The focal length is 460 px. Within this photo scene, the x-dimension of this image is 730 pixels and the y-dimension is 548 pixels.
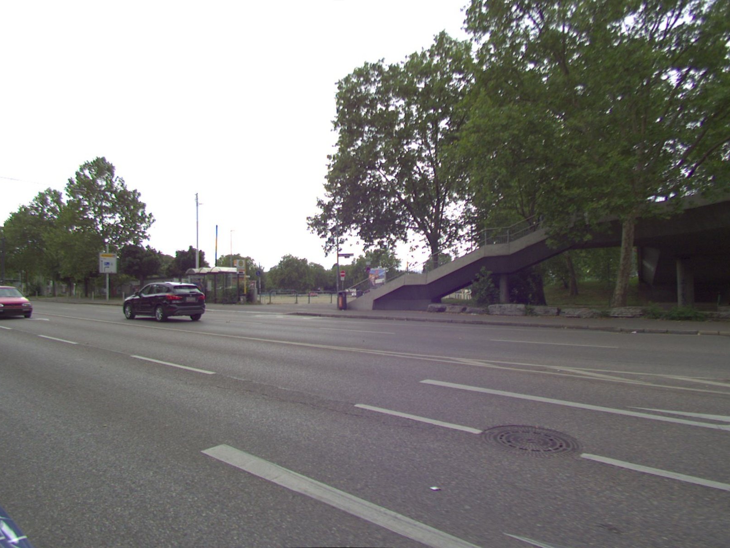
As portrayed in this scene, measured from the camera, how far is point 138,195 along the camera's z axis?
47257 millimetres

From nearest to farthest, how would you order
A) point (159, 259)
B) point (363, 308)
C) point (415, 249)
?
1. point (363, 308)
2. point (415, 249)
3. point (159, 259)

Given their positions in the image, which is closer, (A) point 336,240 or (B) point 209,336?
(B) point 209,336

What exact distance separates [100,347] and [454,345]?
8.15 meters

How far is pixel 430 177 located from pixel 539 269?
36.1 ft

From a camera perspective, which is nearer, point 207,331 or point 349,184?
point 207,331

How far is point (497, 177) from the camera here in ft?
54.6

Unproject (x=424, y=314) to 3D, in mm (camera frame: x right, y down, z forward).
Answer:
(2876, 1921, 22403)

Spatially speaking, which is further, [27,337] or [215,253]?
[215,253]

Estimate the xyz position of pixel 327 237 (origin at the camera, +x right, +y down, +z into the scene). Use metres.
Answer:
(-2.71, -2.51, 32.38)

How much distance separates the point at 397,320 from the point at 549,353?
38.0ft

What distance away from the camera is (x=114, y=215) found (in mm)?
45982

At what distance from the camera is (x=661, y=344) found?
37.8 feet

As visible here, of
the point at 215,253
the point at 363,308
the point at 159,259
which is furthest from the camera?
the point at 159,259

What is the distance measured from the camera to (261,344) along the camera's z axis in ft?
34.7

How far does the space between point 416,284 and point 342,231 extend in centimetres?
753

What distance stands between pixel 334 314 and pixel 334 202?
33.3 ft

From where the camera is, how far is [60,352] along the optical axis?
9.35 meters

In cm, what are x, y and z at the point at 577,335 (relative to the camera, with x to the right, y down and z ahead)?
(618, 174, 1363)

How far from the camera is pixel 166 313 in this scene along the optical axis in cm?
1733

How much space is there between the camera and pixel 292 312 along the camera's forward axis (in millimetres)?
24972

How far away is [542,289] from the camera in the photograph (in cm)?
3335

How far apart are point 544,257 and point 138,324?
1939 cm
